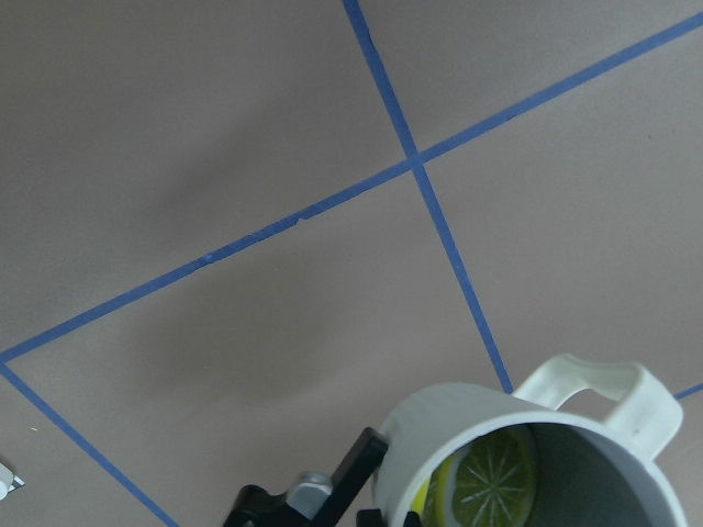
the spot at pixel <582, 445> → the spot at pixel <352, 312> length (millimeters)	266
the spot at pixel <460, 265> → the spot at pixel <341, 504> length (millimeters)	287
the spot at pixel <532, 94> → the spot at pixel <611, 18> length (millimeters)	75
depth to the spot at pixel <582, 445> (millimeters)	219
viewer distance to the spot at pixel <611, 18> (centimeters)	37.3
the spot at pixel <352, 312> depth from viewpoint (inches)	18.2
